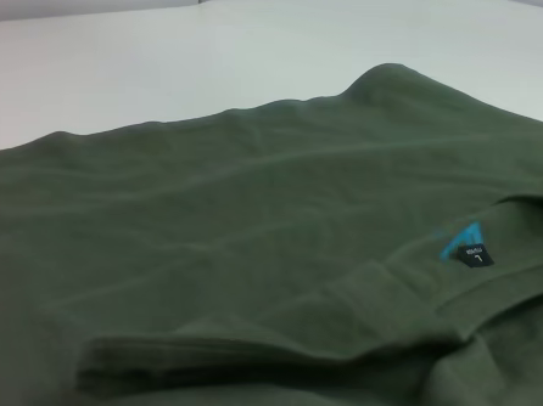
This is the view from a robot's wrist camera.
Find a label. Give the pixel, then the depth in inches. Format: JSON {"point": [468, 252], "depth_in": 15.1}
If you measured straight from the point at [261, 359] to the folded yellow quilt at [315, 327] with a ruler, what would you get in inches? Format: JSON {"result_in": null}
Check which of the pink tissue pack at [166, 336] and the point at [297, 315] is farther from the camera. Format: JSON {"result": null}
